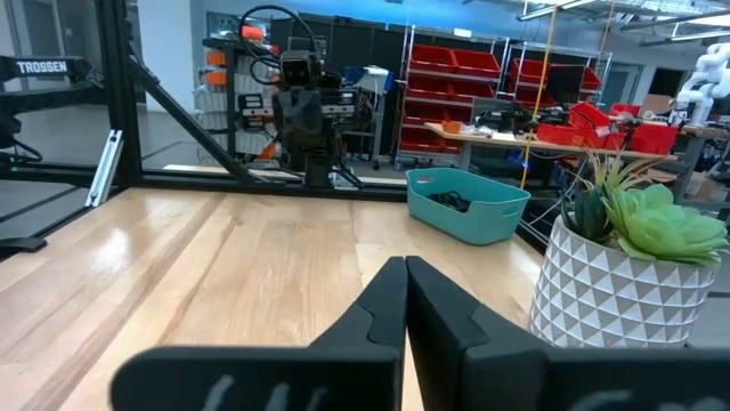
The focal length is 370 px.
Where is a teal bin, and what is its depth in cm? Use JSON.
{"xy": [483, 226], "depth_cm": 56.8}
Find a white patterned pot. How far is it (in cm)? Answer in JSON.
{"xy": [614, 300], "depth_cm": 29.7}
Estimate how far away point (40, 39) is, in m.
4.51
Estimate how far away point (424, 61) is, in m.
4.04
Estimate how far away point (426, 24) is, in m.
4.24
